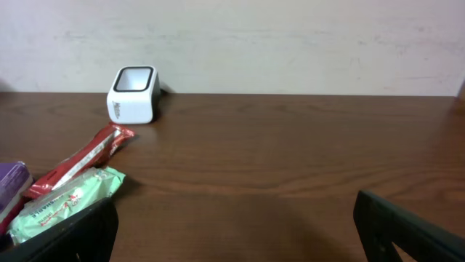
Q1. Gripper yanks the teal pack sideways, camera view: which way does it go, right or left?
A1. right

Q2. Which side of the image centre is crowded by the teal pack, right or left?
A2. left

